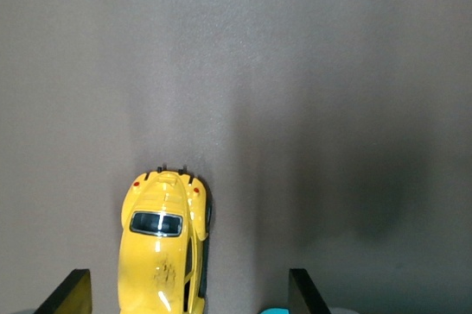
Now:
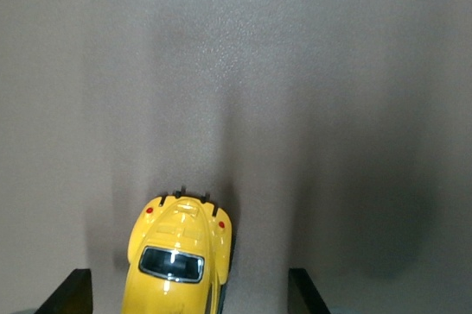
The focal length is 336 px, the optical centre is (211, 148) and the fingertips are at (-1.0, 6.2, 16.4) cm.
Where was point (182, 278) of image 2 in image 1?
[165, 233]
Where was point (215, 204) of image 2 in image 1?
[191, 174]
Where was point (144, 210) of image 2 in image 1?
[132, 185]
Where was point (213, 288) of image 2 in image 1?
[193, 242]
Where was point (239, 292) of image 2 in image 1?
[220, 247]
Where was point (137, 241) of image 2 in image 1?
[128, 209]
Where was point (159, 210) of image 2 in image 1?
[144, 183]
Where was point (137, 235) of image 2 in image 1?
[128, 204]
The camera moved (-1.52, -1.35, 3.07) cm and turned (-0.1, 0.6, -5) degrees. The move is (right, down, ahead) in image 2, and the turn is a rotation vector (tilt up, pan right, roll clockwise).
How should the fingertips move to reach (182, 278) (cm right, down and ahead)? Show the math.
Match in image 1: (165, 233)
Lens distortion: small
With the camera's turn undone = (165, 233) rotated by (0.1, -0.6, 5) degrees = (154, 228)
Shift in y = 228 - 278 = -50 px
Pixels from centre = 228 - 148 = 80 px
Depth = (focal length · move down - pixels from centre · move ahead) / shift = (336 · (-1.35) - 80 · 3.07) / (-50) = (-453.6 - 245.6) / (-50) = -699.2 / (-50) = 14.0 cm
Right of the camera = (x - centre x) · depth / focal length = (182 - 211) · 14.0 / 336 = -1.2 cm
Down from the camera = (y - centre y) · depth / focal length = (278 - 148) · 14.0 / 336 = 5.4 cm
From the fingertips = (right, down, depth) - fingertips = (-1.2, 5.4, 14.0) - (-1.0, 6.2, 16.4) = (-0.2, -0.8, -2.4) cm
If I closed now, would that point be between the fingertips? yes
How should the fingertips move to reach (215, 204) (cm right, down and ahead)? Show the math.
Match in image 1: (191, 174)
Lens distortion: small
With the camera's turn undone = (191, 174) rotated by (0.1, -0.6, 5) degrees = (185, 171)
Shift in y = 171 - 204 = -33 px
Pixels from centre = 171 - 148 = 23 px
Depth = (focal length · move down - pixels from centre · move ahead) / shift = (336 · (-1.35) - 23 · 3.07) / (-33) = (-453.6 - 70.61) / (-33) = -524.21 / (-33) = 15.9 cm
Right of the camera = (x - centre x) · depth / focal length = (215 - 211) · 15.9 / 336 = 0.2 cm
Down from the camera = (y - centre y) · depth / focal length = (204 - 148) · 15.9 / 336 = 2.6 cm
From the fingertips = (right, down, depth) - fingertips = (0.2, 2.6, 15.9) - (-1.0, 6.2, 16.4) = (1.2, -3.6, -0.5) cm
If I closed now, would that point be between the fingertips? no
